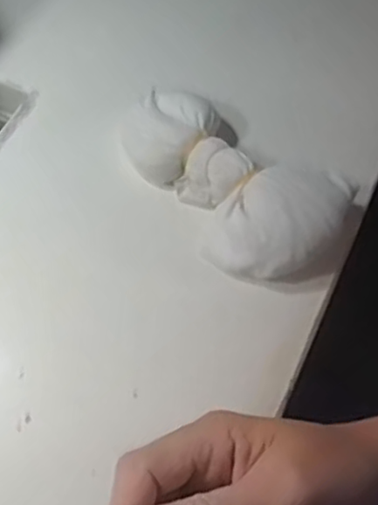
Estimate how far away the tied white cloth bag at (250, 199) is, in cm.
43.7
